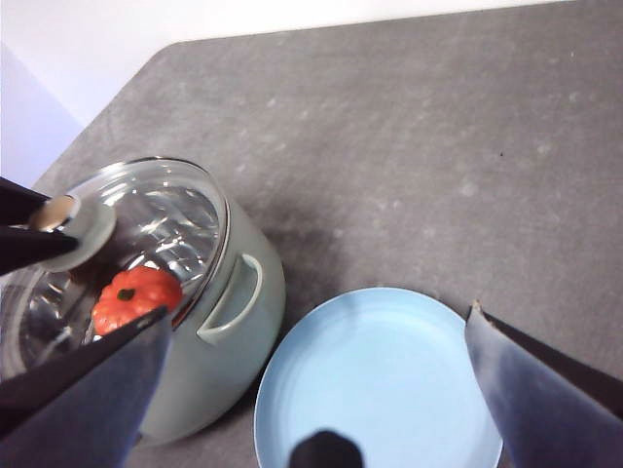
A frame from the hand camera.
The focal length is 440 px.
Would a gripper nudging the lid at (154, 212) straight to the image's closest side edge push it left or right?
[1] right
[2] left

[2]

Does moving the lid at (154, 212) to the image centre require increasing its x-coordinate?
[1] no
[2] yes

[2]

